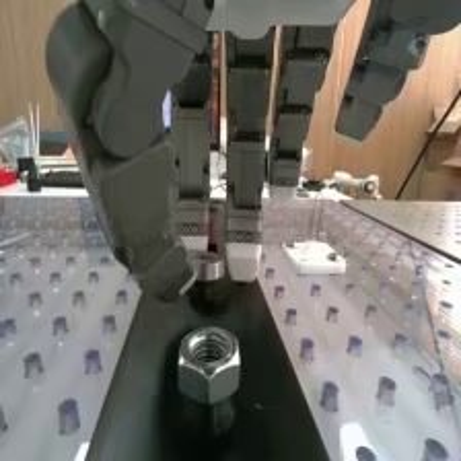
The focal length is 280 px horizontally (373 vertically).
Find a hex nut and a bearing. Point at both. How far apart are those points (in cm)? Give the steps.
Hex nut: at (208, 365), depth ≈ 8.0 cm
Bearing: at (208, 266), depth ≈ 14.4 cm
Offset in the image plane ≈ 1.6 cm
Depth offset = 14.4 - 8.0 = 6.4 cm
Distance = √(offset in the image plane² + depth offset²) = √(1.6² + 6.4²) = 6.6 cm
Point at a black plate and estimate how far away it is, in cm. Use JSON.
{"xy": [270, 385], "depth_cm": 9.9}
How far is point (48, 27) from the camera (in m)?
2.32
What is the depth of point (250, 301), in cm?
14.8
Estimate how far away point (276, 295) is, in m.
0.17
